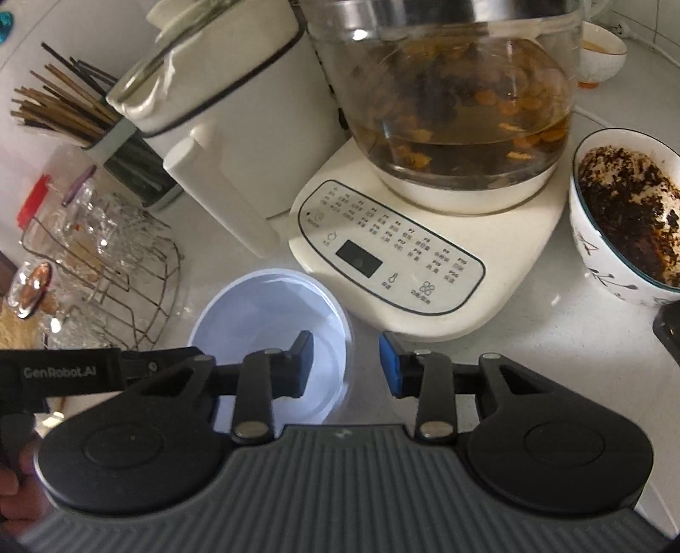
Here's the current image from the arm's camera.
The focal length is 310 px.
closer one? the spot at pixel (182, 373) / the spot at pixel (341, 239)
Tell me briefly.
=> That's the spot at pixel (182, 373).
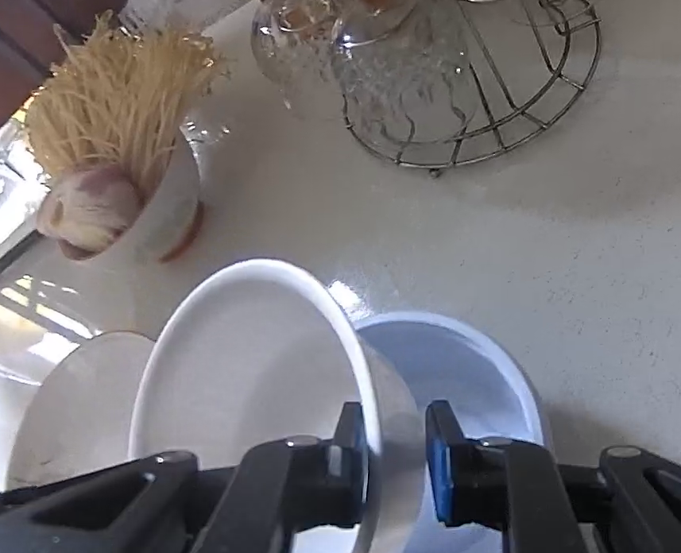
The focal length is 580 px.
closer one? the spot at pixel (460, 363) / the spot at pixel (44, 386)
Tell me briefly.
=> That's the spot at pixel (460, 363).
